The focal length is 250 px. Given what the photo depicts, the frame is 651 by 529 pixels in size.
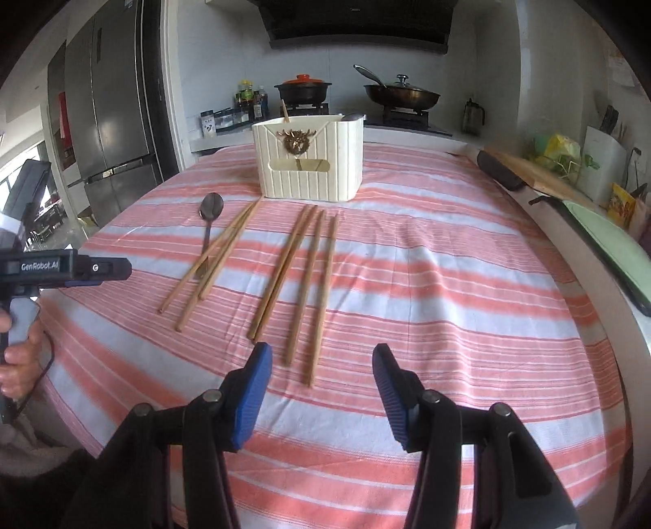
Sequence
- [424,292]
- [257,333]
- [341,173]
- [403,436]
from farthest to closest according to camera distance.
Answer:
[341,173], [424,292], [257,333], [403,436]

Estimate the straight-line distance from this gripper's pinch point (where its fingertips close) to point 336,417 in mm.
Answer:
49

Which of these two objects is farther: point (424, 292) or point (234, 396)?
point (424, 292)

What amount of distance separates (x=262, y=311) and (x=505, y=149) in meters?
1.05

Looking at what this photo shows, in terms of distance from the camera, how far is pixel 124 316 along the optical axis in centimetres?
20.1

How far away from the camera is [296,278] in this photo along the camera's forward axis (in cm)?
23.8

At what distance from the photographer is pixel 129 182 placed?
884 millimetres

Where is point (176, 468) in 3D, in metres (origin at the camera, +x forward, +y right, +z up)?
(0.103, -0.090, -0.117)

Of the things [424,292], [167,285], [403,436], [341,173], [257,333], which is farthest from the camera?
[341,173]

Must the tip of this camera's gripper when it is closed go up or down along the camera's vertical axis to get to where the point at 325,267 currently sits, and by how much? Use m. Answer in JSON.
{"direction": "up", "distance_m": 0.050}

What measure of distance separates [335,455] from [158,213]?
0.47 m

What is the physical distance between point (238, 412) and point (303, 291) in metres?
0.16

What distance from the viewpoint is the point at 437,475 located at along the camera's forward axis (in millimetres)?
42

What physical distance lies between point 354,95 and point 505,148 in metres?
0.78

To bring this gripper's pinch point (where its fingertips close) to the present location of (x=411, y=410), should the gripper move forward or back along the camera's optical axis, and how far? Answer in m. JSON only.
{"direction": "back", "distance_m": 0.061}

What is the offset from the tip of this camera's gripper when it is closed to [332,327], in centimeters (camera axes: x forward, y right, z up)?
(6.5, 0.8, 0.0)

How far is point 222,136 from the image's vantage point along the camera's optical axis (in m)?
0.76

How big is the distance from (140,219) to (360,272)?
0.42 m

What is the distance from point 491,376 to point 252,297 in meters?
0.21

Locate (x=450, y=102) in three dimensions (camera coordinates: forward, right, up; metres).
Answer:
(0.913, 0.669, 0.923)

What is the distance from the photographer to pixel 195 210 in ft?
1.23

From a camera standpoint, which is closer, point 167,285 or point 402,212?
point 167,285

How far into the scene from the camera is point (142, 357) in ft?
0.54

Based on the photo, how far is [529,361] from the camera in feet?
0.49

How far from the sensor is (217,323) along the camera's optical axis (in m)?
0.20

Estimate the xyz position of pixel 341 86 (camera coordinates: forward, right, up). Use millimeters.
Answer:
(1000, 104, 1005)

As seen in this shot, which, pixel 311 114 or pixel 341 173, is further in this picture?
pixel 311 114
